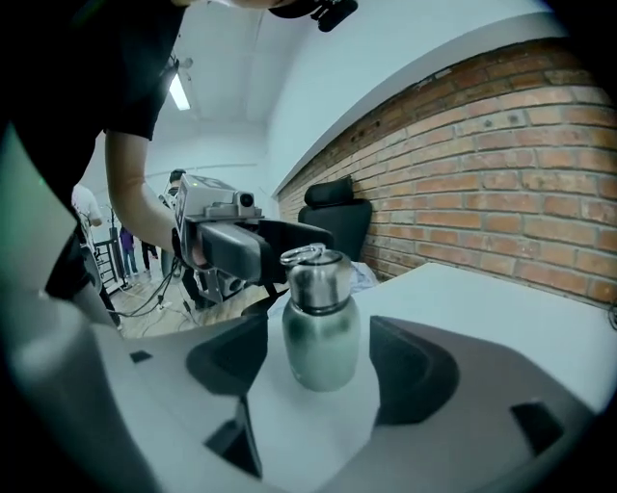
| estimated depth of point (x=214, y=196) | 5.7 inches |
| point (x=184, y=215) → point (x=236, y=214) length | 2.3 inches |
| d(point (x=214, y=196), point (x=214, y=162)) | 131.9 inches |
